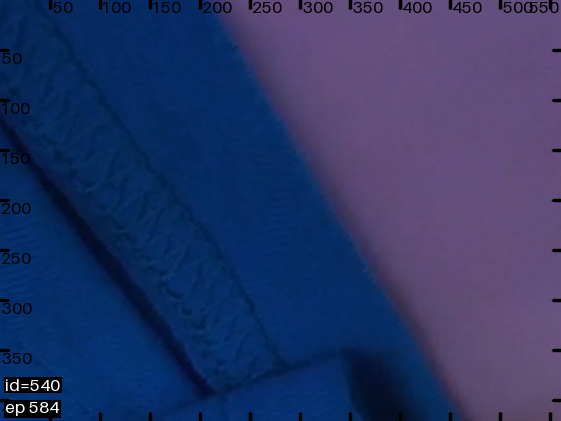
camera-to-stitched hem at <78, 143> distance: 0.078 m
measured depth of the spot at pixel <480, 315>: 0.079 m
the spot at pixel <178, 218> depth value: 0.079 m
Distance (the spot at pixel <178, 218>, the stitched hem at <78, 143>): 0.011 m
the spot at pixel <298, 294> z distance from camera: 0.080 m
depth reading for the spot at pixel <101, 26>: 0.073 m
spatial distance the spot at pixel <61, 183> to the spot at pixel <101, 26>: 0.016 m
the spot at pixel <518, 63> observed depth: 0.068 m
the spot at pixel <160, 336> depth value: 0.085 m
